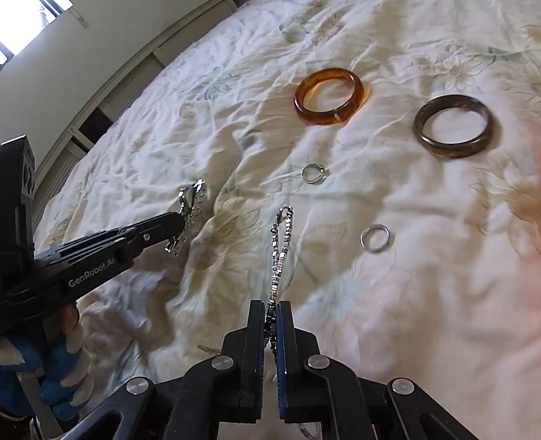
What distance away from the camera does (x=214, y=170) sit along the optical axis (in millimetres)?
271

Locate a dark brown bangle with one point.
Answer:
(457, 127)

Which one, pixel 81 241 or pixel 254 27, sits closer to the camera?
pixel 81 241

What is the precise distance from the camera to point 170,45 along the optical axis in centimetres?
130.7

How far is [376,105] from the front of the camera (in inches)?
9.00

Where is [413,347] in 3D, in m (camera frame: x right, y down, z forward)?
(0.078, 0.067, 0.121)

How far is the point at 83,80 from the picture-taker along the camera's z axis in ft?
3.259

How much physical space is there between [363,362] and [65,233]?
56.7cm

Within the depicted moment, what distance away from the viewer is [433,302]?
0.129 metres

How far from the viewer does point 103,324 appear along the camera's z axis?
8.07 inches

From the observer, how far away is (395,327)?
129mm

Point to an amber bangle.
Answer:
(329, 101)

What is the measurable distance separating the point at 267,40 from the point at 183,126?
24.2cm

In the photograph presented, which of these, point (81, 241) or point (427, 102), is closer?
point (81, 241)

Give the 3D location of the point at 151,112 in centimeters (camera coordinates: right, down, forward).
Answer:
(-26.0, -24.0, 53.0)

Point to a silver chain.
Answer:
[279, 246]

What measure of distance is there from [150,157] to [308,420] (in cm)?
37.0

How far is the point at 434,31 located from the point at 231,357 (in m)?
0.431

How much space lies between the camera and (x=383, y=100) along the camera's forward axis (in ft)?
0.749

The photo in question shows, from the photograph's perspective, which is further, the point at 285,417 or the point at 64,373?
the point at 64,373
